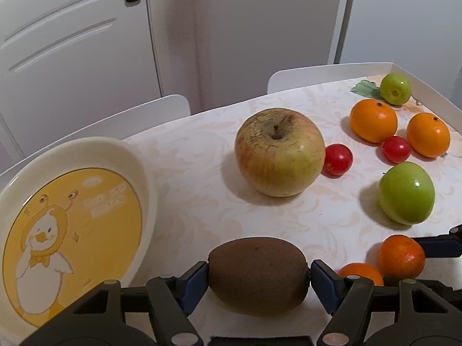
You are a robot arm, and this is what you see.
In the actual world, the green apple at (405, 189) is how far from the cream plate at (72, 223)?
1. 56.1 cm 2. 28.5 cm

2.

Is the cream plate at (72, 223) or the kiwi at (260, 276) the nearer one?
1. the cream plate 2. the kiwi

2.

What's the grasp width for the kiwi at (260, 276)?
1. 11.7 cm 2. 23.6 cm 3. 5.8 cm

3.

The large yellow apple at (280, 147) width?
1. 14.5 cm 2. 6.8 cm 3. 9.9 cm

2.

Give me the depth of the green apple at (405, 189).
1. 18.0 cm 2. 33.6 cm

1.

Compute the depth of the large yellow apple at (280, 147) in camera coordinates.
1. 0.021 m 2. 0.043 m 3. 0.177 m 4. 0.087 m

3.

